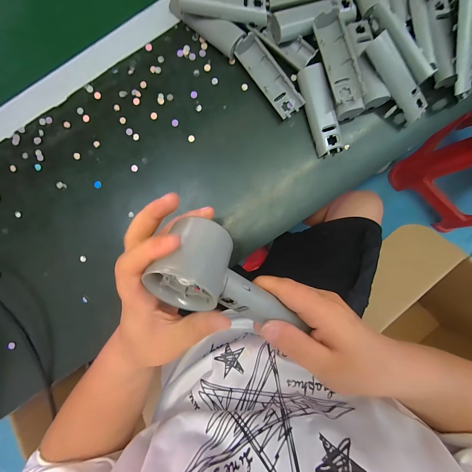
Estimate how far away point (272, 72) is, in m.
0.264
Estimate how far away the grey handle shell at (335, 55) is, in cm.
26.1
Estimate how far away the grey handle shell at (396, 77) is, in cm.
25.6
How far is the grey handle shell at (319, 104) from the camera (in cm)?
26.8
